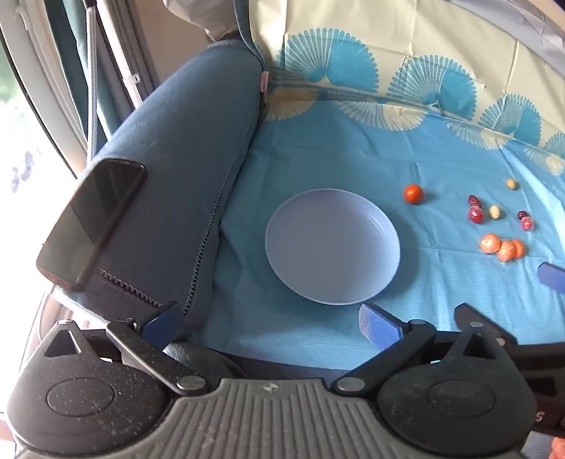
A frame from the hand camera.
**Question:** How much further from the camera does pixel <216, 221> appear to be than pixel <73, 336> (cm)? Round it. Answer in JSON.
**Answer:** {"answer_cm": 34}

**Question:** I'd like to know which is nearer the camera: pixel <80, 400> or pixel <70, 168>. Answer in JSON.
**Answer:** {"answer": "pixel <80, 400>"}

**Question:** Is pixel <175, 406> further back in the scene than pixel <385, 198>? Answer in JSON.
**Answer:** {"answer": false}

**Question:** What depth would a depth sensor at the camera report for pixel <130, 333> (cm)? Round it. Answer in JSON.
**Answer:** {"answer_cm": 8}

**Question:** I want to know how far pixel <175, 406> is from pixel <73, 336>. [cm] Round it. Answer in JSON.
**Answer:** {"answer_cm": 5}

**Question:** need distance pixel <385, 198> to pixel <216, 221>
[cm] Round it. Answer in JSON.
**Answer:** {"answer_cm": 30}

